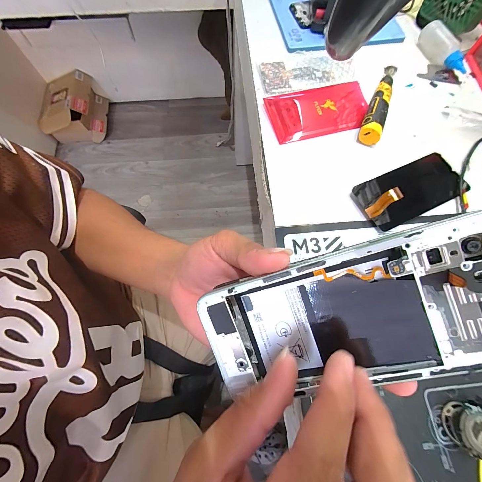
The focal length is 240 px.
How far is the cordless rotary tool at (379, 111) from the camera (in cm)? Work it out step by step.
Edges: (392, 65), (366, 146)
Real size across the line of sight: about 13.1 cm
Size in pixels = sqrt((392 - 366)^2 + (146 - 65)^2) = 85 px
Depth = focal length * real size / size in pixels = 240 * 13.1 / 85 = 37.0 cm
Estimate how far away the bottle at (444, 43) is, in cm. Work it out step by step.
Edges: (424, 27), (464, 74)
Real size across the line of sight: about 10.6 cm
Size in pixels = sqrt((464 - 424)^2 + (74 - 27)^2) = 62 px
Depth = focal length * real size / size in pixels = 240 * 10.6 / 62 = 41.0 cm
